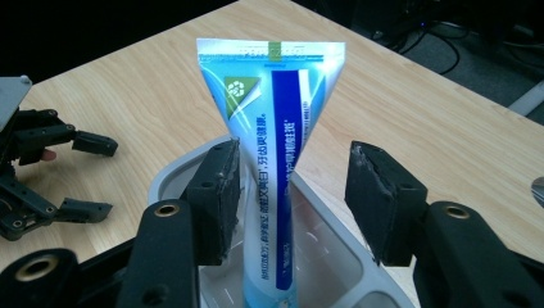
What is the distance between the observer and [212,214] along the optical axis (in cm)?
7.3

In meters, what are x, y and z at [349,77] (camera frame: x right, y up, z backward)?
(0.105, 0.103, -0.376)

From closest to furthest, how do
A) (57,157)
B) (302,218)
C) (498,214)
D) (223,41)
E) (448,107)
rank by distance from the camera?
(223,41) → (302,218) → (498,214) → (57,157) → (448,107)

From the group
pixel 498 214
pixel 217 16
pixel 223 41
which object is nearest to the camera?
pixel 223 41

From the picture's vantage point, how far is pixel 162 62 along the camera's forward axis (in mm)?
412

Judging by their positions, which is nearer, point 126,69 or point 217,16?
point 126,69

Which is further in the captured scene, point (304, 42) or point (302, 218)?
point (302, 218)

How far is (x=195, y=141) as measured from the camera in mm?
320

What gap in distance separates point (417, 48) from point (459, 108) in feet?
4.430

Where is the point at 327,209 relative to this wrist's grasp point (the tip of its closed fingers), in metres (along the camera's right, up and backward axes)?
(0.020, -0.022, -0.031)

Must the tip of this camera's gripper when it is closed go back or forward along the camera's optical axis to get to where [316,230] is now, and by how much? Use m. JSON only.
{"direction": "forward", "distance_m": 0.041}

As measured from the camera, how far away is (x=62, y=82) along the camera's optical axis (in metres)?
0.392

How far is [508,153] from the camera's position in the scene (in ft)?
0.962

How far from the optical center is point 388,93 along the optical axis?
355mm

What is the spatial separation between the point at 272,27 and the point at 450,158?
32.7 centimetres

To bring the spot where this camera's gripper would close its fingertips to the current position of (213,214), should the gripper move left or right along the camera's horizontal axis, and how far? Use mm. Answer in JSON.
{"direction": "left", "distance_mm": 24}

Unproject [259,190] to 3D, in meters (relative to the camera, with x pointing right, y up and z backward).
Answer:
(-0.005, -0.014, -0.110)

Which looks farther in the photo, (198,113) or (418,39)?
(418,39)

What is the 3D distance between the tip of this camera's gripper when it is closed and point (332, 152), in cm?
19.9

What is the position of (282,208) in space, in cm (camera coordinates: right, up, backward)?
(0.5, -2.3, -11.5)

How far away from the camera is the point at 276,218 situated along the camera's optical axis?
0.116 m

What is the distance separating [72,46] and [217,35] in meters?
0.335

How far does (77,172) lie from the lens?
0.985ft

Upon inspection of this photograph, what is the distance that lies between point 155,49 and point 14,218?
0.310 m

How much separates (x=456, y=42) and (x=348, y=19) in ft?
2.017

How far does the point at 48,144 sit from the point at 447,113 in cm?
43.0

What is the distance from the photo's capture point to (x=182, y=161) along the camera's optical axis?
0.539 feet
